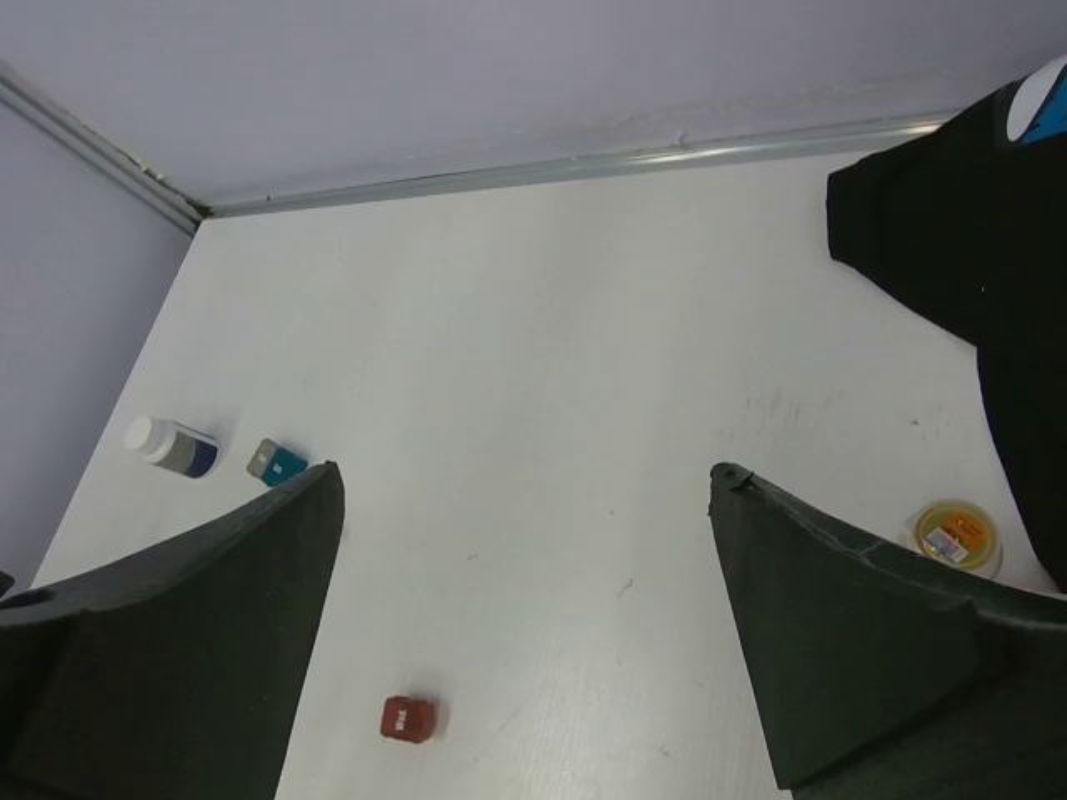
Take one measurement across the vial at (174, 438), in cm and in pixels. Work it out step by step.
True size ≈ 4.9 cm
Edge pixels: (163, 467), (180, 423)
Size in the image = √((180 - 163)² + (467 - 423)²) = 47 px
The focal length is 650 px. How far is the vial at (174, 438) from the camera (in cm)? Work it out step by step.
Depth = focal length × true size / size in the image = 650 × 4.9 / 47 = 67.8 cm
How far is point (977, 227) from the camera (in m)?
0.43
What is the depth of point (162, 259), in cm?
95.9
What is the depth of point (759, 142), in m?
0.59
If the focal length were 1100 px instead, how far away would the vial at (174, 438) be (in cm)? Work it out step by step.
Depth = focal length × true size / size in the image = 1100 × 4.9 / 47 = 114.7 cm
